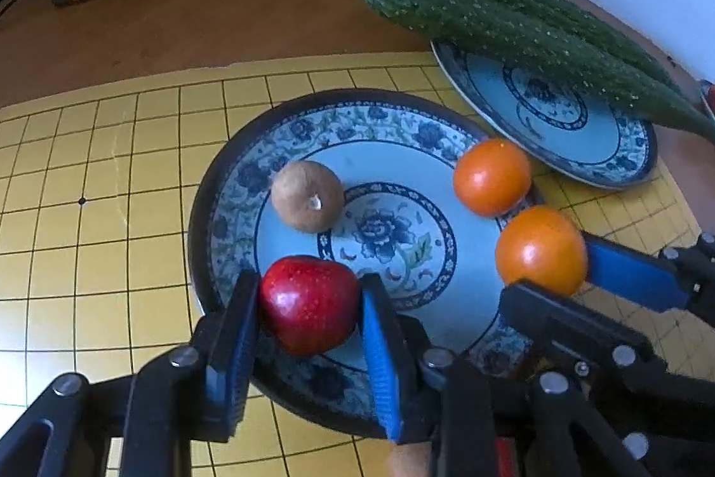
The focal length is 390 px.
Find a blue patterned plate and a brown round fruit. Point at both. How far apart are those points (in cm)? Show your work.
Blue patterned plate: at (386, 124), depth ≈ 18.0 cm
Brown round fruit: at (308, 195), depth ≈ 13.1 cm
Gap across the image ≈ 4.9 cm
Depth gap = 18.0 - 13.1 = 4.9 cm
Distance = sqrt(gap across the image^2 + depth gap^2) = sqrt(4.9^2 + 4.9^2) = 6.9 cm
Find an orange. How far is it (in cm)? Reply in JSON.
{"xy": [492, 176], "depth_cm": 13.7}
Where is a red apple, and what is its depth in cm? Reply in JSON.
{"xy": [310, 303], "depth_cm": 10.1}
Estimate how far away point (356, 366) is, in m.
0.118
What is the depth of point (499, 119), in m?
0.186
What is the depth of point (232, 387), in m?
0.071
